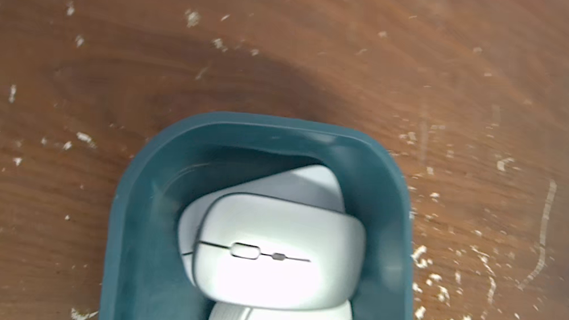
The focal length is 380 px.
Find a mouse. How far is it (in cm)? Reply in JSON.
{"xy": [279, 254], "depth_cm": 21.4}
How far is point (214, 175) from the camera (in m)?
0.240
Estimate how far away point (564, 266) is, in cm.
41.8
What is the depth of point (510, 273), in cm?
37.4
